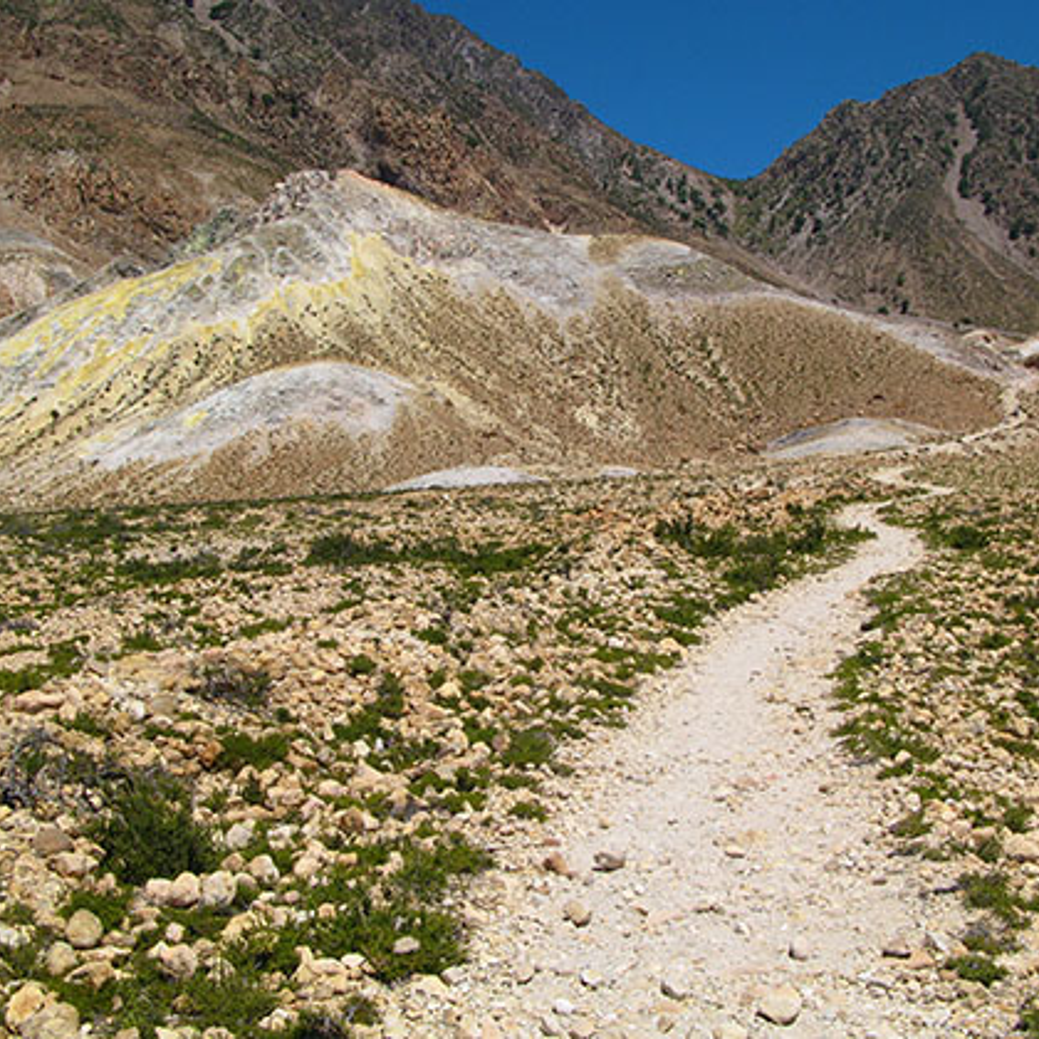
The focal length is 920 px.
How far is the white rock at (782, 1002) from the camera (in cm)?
668.4
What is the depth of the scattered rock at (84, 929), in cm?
685.2
